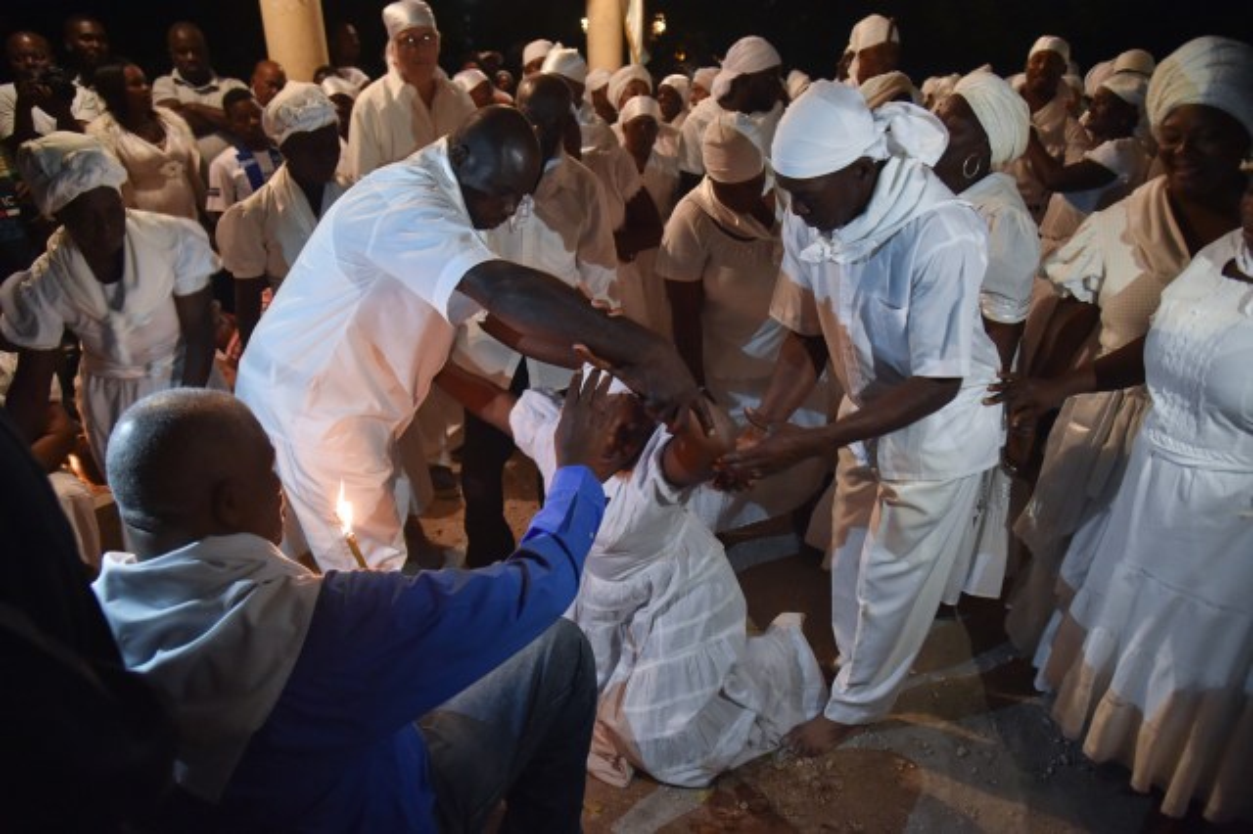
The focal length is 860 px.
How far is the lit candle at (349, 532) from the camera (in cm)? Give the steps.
Edge pixels: (340, 483), (363, 570)
True span ≈ 20.6 cm
Span in pixels = √((363 − 340)² + (570 − 483)²) = 90 px
Depth = focal length × true span ÷ span in pixels = 860 × 20.6 ÷ 90 = 196.8 cm
